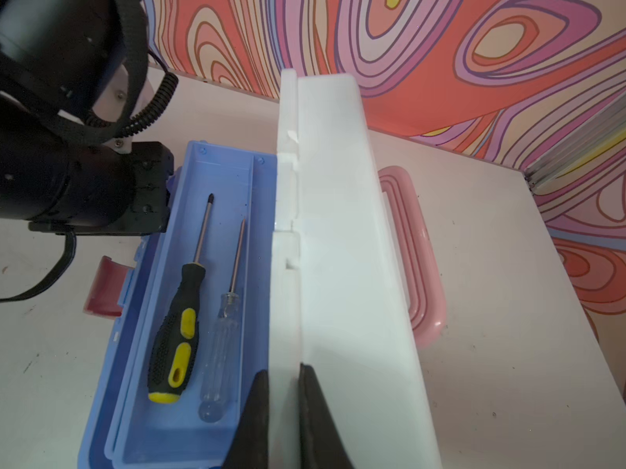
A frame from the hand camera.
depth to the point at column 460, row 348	37.7 cm.
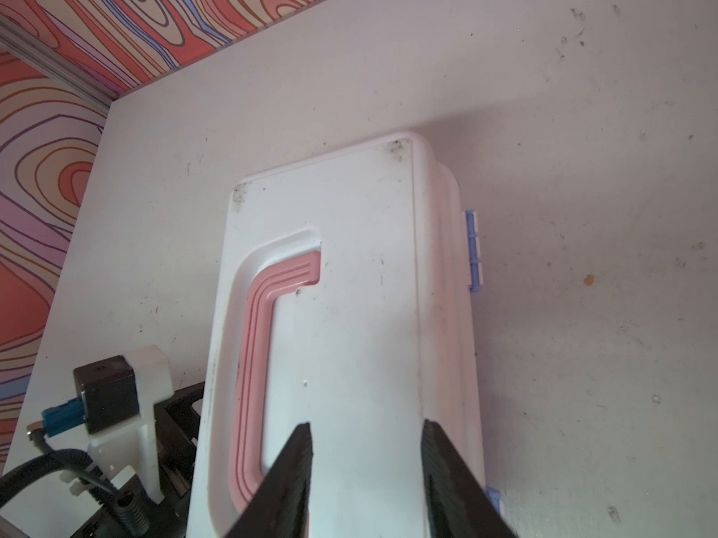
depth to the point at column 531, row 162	25.2 cm.
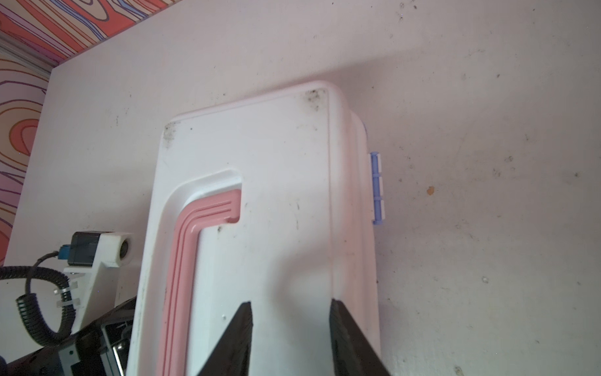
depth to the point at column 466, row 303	19.0 cm.
